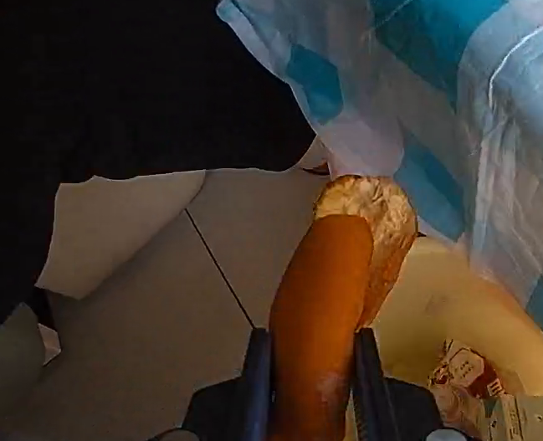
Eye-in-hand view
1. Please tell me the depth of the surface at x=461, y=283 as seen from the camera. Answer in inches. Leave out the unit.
14
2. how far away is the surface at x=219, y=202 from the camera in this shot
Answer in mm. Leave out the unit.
702
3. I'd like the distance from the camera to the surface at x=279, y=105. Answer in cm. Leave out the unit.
44
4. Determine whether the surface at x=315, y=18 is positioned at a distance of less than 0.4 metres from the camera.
yes
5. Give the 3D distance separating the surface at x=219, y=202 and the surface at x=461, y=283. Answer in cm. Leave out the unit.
42
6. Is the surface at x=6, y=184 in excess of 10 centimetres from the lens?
yes
